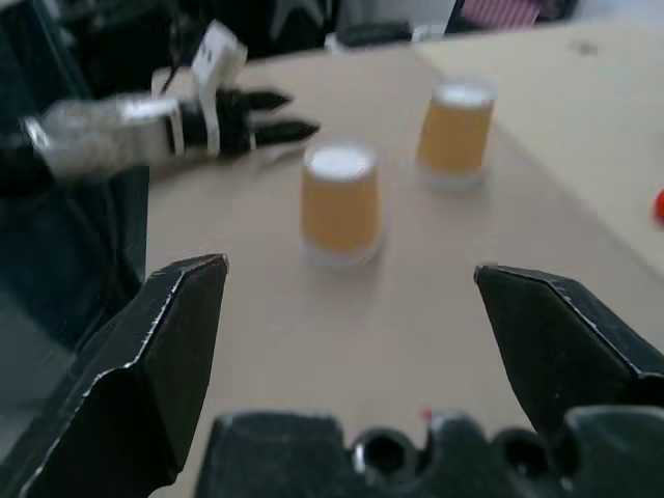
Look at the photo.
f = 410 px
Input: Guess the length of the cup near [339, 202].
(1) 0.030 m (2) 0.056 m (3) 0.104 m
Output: 3
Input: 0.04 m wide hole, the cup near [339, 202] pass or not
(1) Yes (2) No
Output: 2
